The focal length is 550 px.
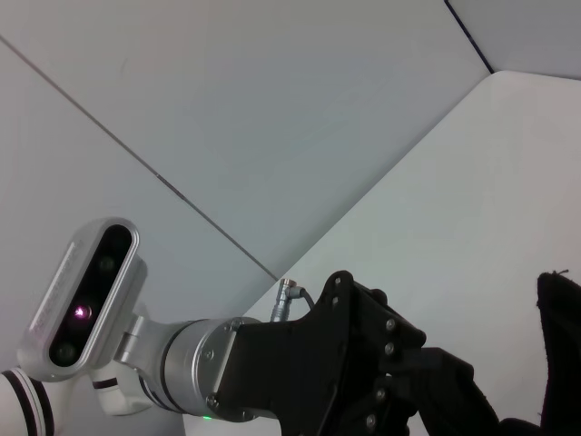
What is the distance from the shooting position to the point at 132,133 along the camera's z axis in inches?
24.28

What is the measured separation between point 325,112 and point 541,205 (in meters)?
0.276

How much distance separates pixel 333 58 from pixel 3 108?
362 millimetres

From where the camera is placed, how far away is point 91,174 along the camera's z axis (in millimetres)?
620

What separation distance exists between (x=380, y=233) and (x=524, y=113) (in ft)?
0.684

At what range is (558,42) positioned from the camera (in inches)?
22.57

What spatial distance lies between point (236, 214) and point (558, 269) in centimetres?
37.6

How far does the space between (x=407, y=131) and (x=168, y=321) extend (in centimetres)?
39.4

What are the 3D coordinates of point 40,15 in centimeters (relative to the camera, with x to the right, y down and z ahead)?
(-25.4, -20.2, 55.0)

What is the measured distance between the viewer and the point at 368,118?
0.689 meters

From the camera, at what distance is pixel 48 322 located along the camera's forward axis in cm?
27.1

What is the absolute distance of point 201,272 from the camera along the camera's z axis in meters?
0.702

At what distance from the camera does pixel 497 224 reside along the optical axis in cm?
53.1

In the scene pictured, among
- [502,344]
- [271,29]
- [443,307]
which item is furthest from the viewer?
[271,29]

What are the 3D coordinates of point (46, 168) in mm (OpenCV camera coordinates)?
(-272, -55, 604)

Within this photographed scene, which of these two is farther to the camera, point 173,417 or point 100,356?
point 173,417

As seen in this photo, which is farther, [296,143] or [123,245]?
[296,143]

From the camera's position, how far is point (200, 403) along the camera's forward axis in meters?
0.280

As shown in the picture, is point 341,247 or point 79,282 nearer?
point 79,282

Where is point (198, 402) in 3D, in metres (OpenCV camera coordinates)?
(-0.050, 0.093, 0.281)

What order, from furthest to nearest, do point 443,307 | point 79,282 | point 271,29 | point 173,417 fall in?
1. point 173,417
2. point 271,29
3. point 443,307
4. point 79,282

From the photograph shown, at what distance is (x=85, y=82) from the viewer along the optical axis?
1.916ft

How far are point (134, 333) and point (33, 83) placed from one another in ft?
1.229
